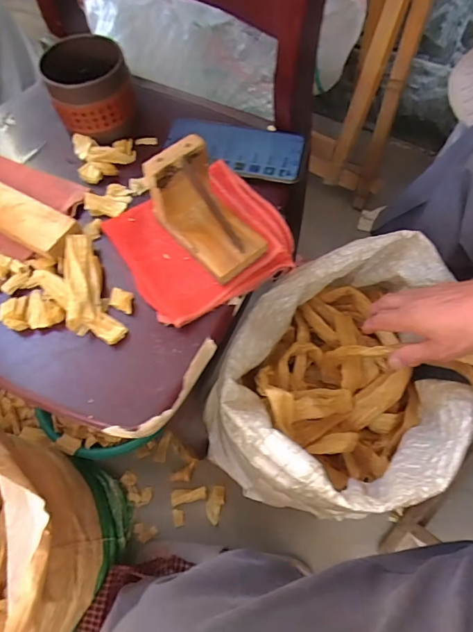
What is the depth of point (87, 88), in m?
0.447
